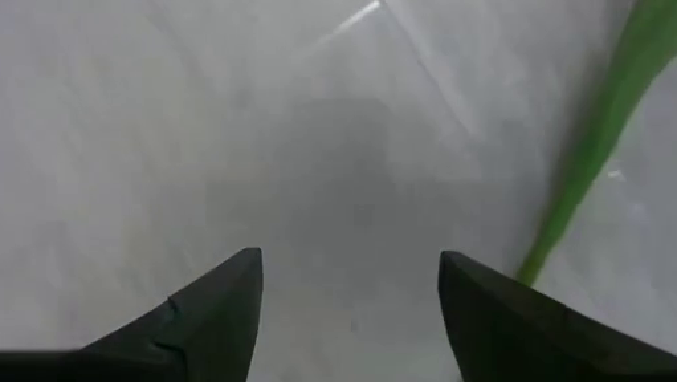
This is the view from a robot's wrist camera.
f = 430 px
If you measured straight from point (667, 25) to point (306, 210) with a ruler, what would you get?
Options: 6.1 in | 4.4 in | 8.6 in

4.4 in

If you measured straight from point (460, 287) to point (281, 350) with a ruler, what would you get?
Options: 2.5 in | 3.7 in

2.5 in

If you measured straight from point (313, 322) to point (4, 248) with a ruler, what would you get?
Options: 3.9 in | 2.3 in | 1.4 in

3.9 in

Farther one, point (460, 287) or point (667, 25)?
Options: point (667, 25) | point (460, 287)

point (667, 25)

